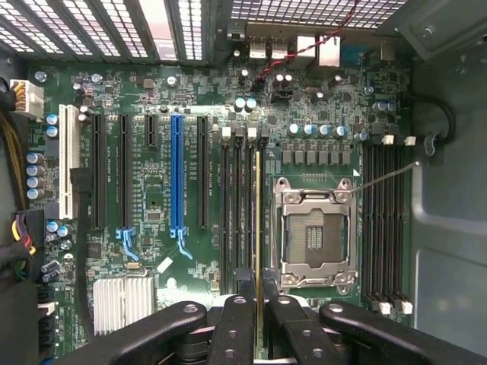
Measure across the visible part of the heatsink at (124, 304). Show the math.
Real span ≈ 4.7 cm
Opposite edges: (92, 306), (154, 303)
Span in the image = sqrt((154 - 92)^2 + (306 - 303)^2) = 62 px
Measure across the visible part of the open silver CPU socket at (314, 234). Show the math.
Real span ≈ 8.4 cm
Opposite edges: (314, 189), (314, 287)
Span in the image = 287 - 189 = 98 px
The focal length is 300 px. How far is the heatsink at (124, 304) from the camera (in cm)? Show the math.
Distance = focal length * real span / span in the image = 300 * 4.7 / 62 = 22.7 cm
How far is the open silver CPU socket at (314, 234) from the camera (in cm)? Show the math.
Distance = focal length * real span / span in the image = 300 * 8.4 / 98 = 25.7 cm
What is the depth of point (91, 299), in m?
0.241
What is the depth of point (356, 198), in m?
0.266
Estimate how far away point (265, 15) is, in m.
0.209
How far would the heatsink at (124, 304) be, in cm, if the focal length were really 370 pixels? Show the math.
Distance = focal length * real span / span in the image = 370 * 4.7 / 62 = 28.0 cm
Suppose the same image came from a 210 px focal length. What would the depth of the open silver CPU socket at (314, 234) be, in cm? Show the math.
Distance = focal length * real span / span in the image = 210 * 8.4 / 98 = 18.0 cm
